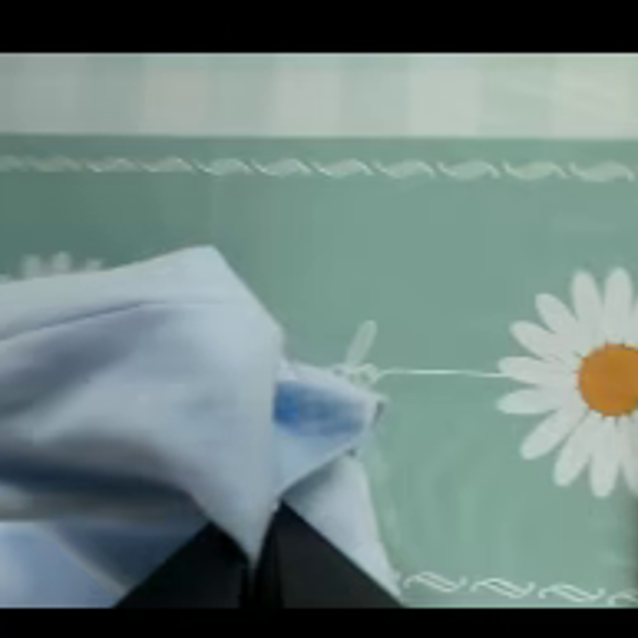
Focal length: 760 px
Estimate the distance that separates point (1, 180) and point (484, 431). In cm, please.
~32.9 cm.

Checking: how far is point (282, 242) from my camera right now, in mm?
~452 mm.

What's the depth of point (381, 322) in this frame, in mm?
~441 mm.

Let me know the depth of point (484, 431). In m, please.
~0.429 m.

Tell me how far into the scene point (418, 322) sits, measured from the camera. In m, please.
~0.440 m.

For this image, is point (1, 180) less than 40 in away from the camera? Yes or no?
Yes.

